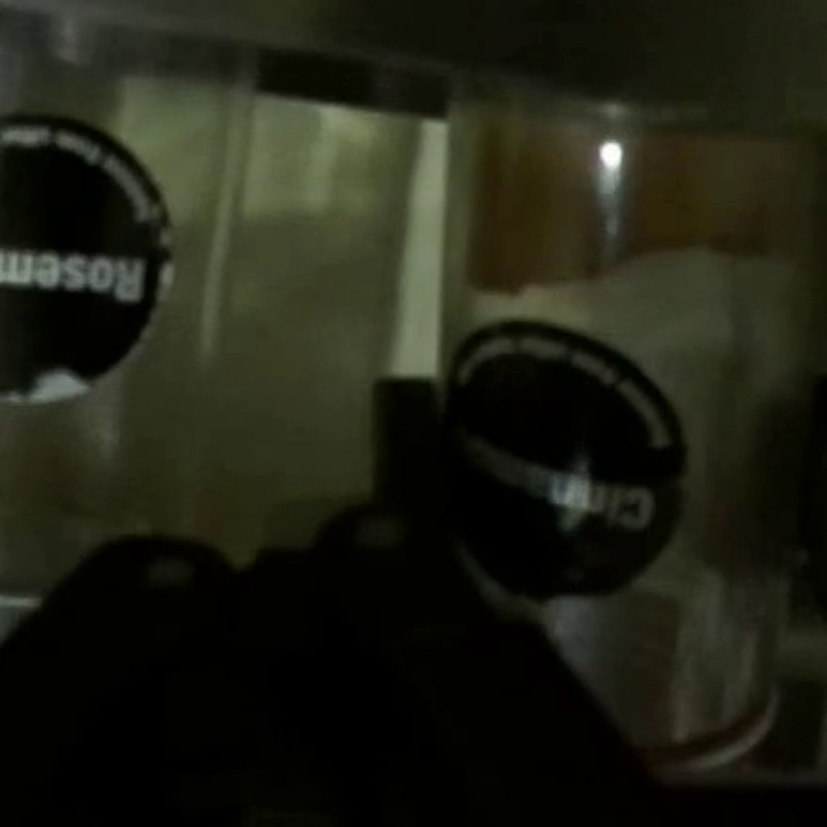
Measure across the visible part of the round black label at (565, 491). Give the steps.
Real size ≈ 3.0 cm
Endpoints: (565, 327), (565, 596)
Apparent size = 596 - 327 = 269 px
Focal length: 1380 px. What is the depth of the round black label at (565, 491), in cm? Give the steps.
Depth = focal length · real size / apparent size = 1380 · 3.0 / 269 = 15.4 cm
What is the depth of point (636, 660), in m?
0.15
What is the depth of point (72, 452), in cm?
15.4
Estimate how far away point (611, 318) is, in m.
0.14
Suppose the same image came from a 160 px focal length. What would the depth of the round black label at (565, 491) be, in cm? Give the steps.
Depth = focal length · real size / apparent size = 160 · 3.0 / 269 = 1.8 cm
